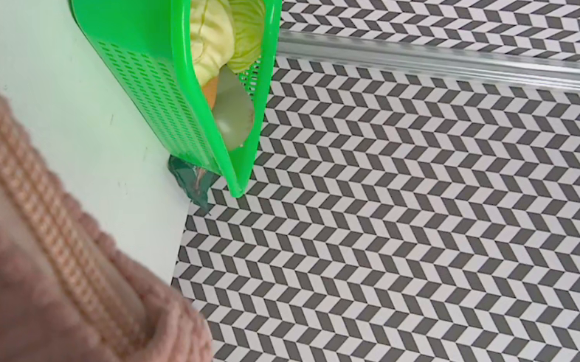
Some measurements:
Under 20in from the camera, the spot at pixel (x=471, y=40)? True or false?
False
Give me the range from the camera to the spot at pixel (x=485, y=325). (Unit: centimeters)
Approx. 80cm
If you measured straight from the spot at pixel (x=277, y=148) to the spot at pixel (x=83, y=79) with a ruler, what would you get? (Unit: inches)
Approx. 21in
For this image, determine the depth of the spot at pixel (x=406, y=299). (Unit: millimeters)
Approx. 807mm
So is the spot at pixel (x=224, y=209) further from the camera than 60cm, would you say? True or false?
True
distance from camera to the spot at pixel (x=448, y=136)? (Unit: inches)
Approx. 34in
